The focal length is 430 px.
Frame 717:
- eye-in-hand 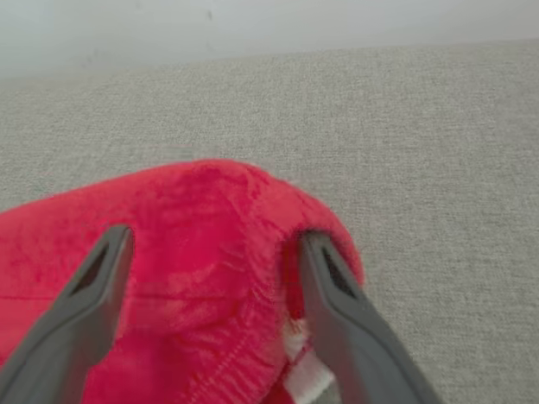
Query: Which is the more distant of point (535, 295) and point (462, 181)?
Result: point (462, 181)
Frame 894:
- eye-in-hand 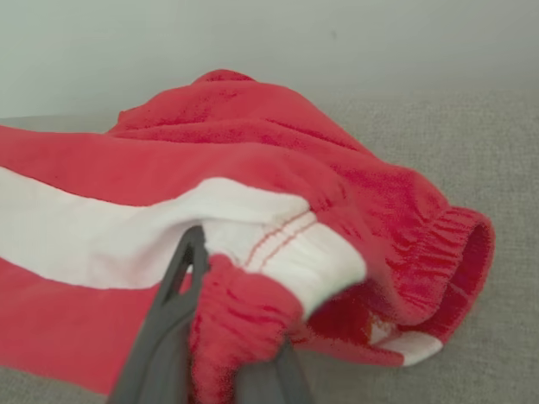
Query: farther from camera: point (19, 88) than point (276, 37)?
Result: yes
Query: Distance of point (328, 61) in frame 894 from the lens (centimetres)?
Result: ~53.0cm
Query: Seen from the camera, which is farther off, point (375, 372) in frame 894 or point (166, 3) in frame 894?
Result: point (166, 3) in frame 894
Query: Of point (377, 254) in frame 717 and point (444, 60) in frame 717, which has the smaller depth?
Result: point (377, 254) in frame 717
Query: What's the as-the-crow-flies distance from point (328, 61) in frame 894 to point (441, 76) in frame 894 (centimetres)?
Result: ~13.1cm
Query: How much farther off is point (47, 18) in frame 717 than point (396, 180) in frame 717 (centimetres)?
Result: ~31.7cm
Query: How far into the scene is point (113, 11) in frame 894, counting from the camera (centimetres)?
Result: ~52.7cm
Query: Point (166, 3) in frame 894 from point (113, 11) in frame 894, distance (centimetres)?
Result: ~8.3cm
